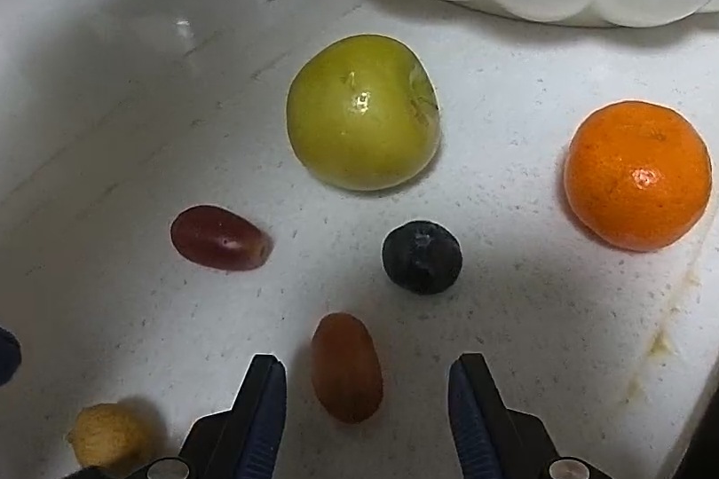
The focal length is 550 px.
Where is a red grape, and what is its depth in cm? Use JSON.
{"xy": [221, 237], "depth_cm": 16.1}
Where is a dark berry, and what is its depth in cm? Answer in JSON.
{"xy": [421, 256], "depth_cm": 14.8}
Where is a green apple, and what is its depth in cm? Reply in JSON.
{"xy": [363, 112], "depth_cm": 14.9}
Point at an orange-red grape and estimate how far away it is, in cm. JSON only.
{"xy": [346, 366], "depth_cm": 13.1}
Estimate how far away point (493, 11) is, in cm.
22.6
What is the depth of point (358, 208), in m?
0.177
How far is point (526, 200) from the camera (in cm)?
17.0
